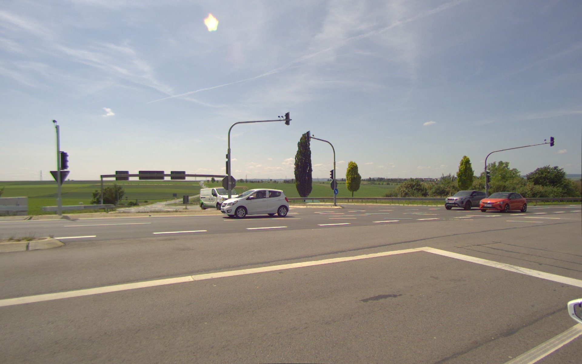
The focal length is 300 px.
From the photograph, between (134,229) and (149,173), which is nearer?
(134,229)

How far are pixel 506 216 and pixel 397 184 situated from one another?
119ft

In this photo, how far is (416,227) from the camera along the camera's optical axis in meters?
10.8

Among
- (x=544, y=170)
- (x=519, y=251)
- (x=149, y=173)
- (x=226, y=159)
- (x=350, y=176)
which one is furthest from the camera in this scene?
(x=149, y=173)

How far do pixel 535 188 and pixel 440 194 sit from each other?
54.2ft

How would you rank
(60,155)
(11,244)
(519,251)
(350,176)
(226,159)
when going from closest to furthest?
(11,244) < (519,251) < (60,155) < (226,159) < (350,176)

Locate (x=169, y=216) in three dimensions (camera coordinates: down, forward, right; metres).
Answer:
(1.47, 14.19, -5.86)

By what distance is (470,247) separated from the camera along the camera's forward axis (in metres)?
7.36

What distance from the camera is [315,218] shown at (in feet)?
46.1

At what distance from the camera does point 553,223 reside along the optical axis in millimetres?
12669

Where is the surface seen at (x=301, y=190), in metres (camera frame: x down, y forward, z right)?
(1.00, 50.82, 1.36)

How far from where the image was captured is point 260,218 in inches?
541

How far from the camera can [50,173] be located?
572 inches

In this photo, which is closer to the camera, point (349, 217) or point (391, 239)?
point (391, 239)

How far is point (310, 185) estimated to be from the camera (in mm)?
51190

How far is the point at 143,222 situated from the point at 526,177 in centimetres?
5770

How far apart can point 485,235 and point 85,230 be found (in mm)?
12105

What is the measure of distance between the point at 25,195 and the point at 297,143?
35.6m

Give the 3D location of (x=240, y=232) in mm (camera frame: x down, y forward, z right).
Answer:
(1400, 8967, -1580)

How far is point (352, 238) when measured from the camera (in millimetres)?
8200

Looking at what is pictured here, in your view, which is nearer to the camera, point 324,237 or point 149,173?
point 324,237

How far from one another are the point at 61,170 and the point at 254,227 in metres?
11.2

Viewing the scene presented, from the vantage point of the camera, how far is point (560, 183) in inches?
1881
